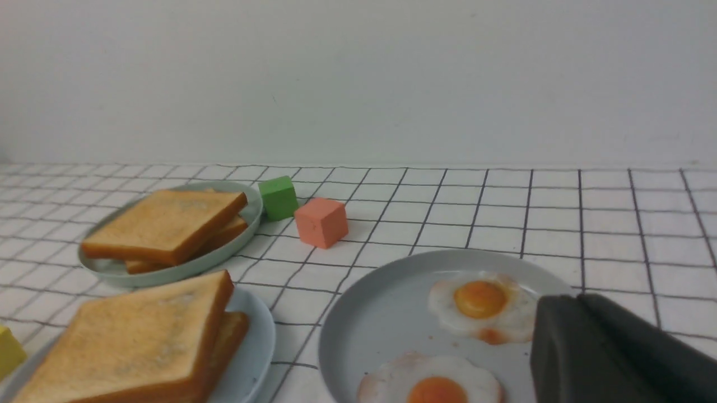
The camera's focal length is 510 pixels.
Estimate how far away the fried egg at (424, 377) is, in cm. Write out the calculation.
Actual size ≈ 8.4 cm
Opposite edges: (363, 377), (494, 377)
Size in pixels = 494 - 363 = 131 px
Distance from the camera = focal length · actual size / size in pixels = 510 · 8.4 / 131 = 32.7 cm
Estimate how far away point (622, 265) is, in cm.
41.0
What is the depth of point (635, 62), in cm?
49.0
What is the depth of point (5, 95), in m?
0.776
